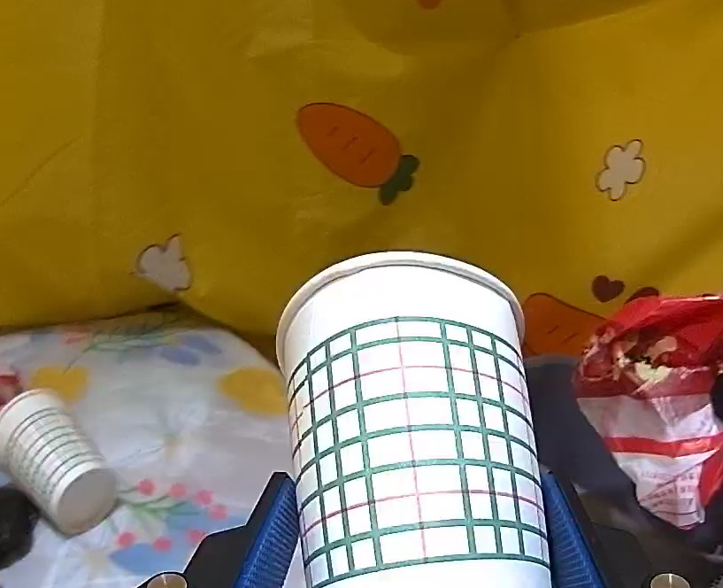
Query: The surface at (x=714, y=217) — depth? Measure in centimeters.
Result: Somewhere near 44.9 cm.
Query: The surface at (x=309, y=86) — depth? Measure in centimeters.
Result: Somewhere near 54.6 cm.
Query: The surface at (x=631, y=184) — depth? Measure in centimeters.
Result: Somewhere near 50.5 cm.
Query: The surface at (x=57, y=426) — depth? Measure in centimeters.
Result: Somewhere near 29.3 cm.
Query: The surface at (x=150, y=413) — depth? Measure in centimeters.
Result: Somewhere near 39.1 cm.
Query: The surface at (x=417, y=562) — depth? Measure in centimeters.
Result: Somewhere near 8.6 cm.
